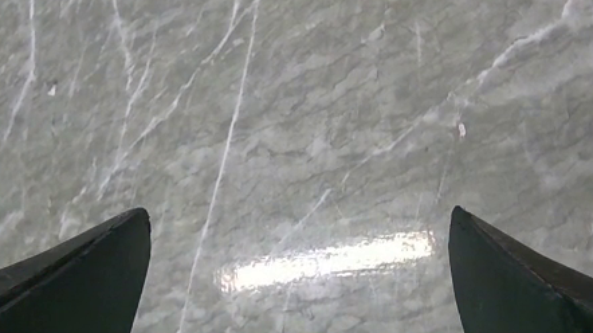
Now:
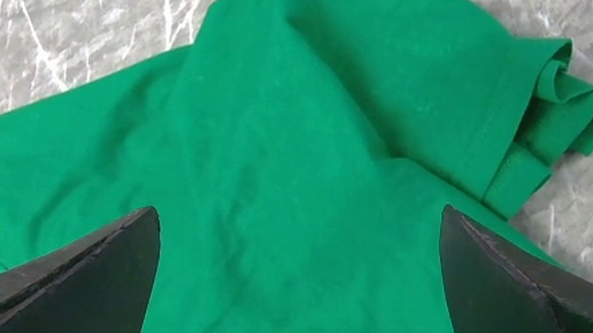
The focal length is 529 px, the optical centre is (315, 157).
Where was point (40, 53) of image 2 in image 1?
[116, 19]
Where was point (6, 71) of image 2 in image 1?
[83, 33]
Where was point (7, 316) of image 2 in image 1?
on the gripper
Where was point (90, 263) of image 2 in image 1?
on the gripper
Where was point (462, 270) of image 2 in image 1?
on the gripper
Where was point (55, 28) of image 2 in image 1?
out of view
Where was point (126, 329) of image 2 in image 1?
on the gripper
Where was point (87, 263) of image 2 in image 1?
on the gripper
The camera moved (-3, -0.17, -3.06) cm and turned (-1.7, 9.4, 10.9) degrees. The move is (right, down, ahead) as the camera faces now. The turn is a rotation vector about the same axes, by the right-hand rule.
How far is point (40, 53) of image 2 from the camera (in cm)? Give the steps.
In image 1: (116, 19)
Lens distortion: small
Without the rotation = (116, 19) rotated by (1.7, -9.4, -10.9) degrees = (-19, 42)
Shift in x = -19 - 40 = -59 px
Pixels from centre = -19 - 315 = -334 px
Depth = (focal length * move right - pixels from centre * move ahead) / shift = (529 * (-3) - (-334) * (-3.06)) / (-59) = (-1587 - 1022.04) / (-59) = -2609.04 / (-59) = 44.2 cm
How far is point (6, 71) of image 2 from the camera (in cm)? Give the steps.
In image 1: (83, 33)
Lens distortion: small
Without the rotation = (83, 33) rotated by (1.7, -9.4, -10.9) degrees = (-55, 63)
Shift in x = -55 - 6 = -61 px
Pixels from centre = -55 - 315 = -370 px
Depth = (focal length * move right - pixels from centre * move ahead) / shift = (529 * (-3) - (-370) * (-3.06)) / (-61) = (-1587 - 1132.2) / (-61) = -2719.2 / (-61) = 44.6 cm
